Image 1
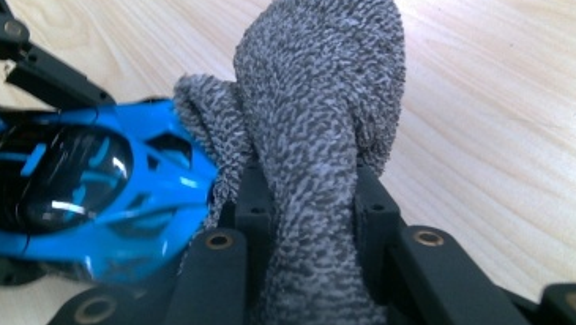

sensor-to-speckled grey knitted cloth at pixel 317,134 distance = 8.1 cm
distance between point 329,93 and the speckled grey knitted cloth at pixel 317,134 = 1.2 cm
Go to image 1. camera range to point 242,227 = 7.3 cm
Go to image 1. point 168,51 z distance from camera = 24.3 cm
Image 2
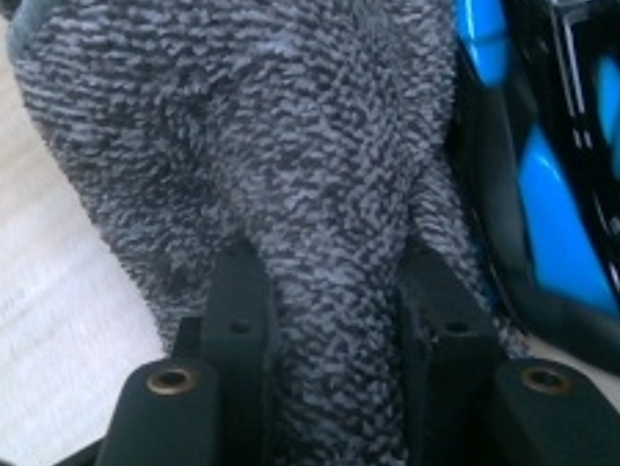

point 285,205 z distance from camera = 8.6 cm
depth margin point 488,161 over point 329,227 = 2.0 cm
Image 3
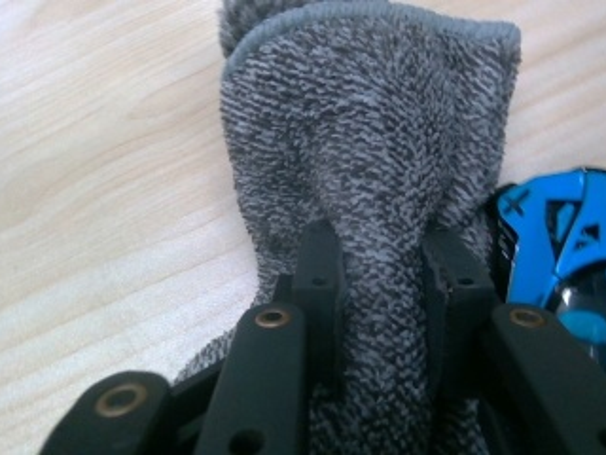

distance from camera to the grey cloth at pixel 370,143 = 8.3 cm
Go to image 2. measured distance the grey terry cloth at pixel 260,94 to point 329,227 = 2.1 cm
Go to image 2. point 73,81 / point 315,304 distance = 4.7 cm
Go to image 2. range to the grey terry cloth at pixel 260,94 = 8.5 cm
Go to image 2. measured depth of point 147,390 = 6.6 cm
